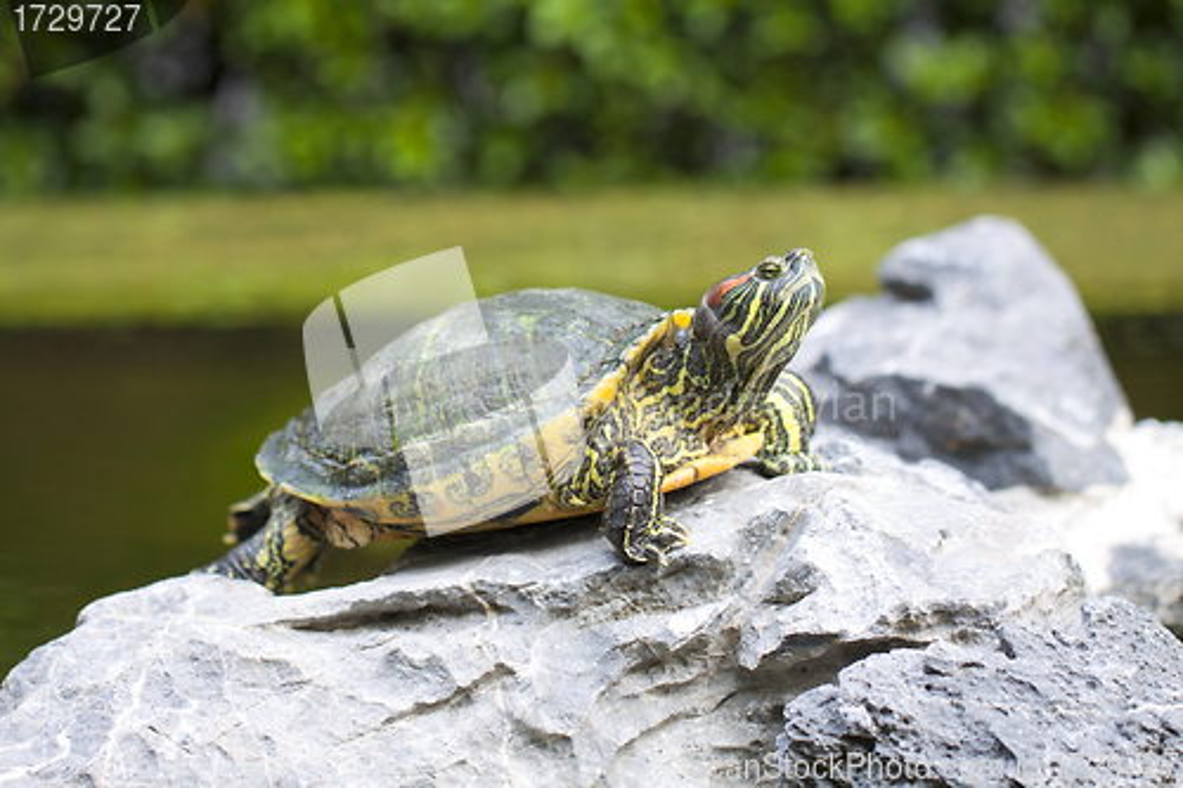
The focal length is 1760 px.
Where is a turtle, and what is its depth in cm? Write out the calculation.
Location: (540, 420)
Edges: (233, 509), (815, 320)
Size in pixels = √((815 − 233)² + (509 − 320)²) = 612 px
True size ≈ 25.5 cm
Distance from the camera = focal length × true size / size in pixels = 1760 × 25.5 / 612 = 73.3 cm
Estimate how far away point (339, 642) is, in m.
0.694
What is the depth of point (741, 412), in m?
0.748
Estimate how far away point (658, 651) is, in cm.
67.1
